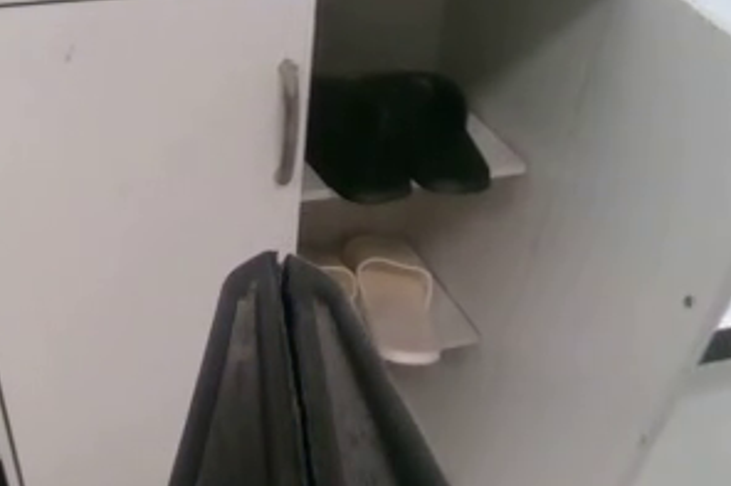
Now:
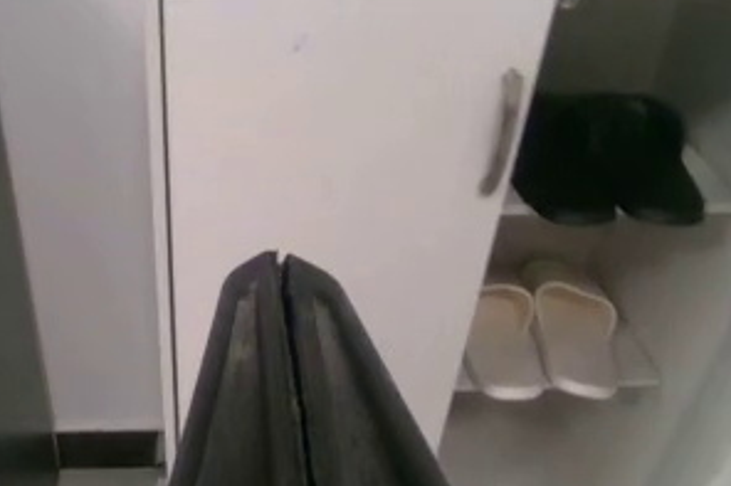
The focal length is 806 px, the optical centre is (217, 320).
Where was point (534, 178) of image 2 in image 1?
[331, 162]
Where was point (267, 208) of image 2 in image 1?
[67, 219]
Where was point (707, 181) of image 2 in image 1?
[491, 147]
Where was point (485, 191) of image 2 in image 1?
[281, 180]
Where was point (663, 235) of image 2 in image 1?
[458, 203]
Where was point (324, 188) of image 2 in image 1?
[122, 195]
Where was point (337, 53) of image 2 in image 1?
[111, 57]
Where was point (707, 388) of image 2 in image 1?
[517, 341]
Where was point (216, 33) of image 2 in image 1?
out of view
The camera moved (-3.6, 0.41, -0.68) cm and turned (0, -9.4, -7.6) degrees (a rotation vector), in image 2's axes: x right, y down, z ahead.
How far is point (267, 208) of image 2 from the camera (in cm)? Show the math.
Match in image 1: (67, 219)
Lens distortion: small
Corrected for the turn = (67, 219) rotated by (0, 9.4, 7.6) degrees = (215, 211)
Shift in x = 215 - 267 = -52 px
Pixels from centre = 215 - 217 = -2 px
Depth = (focal length × move right - pixels from centre × move ahead) / shift = (806 × (-3.6) - (-2) × (-0.68)) / (-52) = (-2901.6 - 1.36) / (-52) = -2902.96 / (-52) = 55.8 cm
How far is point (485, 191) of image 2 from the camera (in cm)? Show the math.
Match in image 1: (281, 180)
Lens distortion: small
Corrected for the turn = (281, 180) rotated by (0, 9.4, 7.6) degrees = (435, 195)
Shift in x = 435 - 485 = -50 px
Pixels from centre = 435 - 217 = 218 px
Depth = (focal length × move right - pixels from centre × move ahead) / shift = (806 × (-3.6) - 218 × (-0.68)) / (-50) = (-2901.6 - (-148.24)) / (-50) = -2753.36 / (-50) = 55.1 cm
